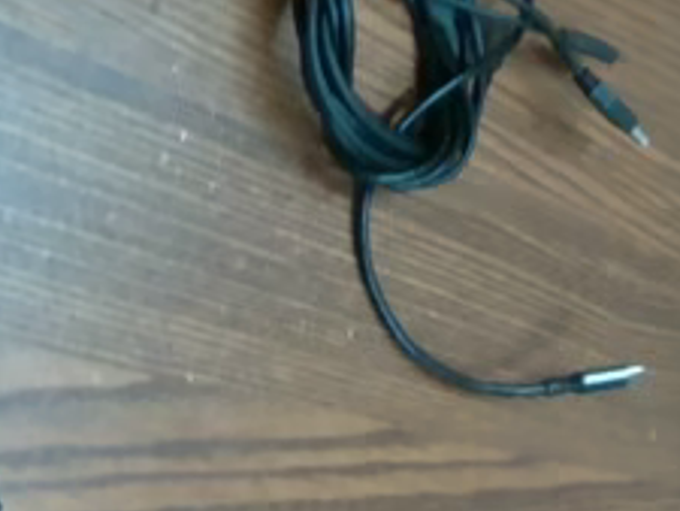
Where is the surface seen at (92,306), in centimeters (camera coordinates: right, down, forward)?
(-7.7, 1.5, 31.1)

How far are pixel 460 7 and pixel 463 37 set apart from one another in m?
0.014

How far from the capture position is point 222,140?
341 mm

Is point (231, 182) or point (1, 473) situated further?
point (231, 182)

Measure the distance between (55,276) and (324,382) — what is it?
109 millimetres

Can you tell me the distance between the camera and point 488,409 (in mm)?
415

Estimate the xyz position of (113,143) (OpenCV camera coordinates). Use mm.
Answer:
(-73, -36, 316)

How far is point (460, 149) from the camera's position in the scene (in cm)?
37.5

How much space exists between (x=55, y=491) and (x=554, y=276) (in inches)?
9.40

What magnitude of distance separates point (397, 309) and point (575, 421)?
11.7cm

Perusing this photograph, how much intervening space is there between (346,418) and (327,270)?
55mm

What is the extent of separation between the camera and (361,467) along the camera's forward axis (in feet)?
1.223

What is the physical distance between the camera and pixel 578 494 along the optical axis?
0.448 metres

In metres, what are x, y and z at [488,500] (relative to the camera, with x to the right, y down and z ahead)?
(0.061, 0.100, 0.413)

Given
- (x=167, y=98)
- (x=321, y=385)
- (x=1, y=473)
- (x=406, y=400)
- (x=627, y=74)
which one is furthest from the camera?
(x=627, y=74)

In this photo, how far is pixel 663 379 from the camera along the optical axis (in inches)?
19.42

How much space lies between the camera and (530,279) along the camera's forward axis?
0.434 m

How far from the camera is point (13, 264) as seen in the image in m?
0.295

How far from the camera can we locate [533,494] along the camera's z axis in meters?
0.430

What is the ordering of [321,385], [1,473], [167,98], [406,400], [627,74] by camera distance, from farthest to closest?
[627,74] > [406,400] > [321,385] > [167,98] > [1,473]

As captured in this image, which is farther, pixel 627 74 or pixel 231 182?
pixel 627 74

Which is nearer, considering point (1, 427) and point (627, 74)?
point (1, 427)

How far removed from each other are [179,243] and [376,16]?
0.127 metres
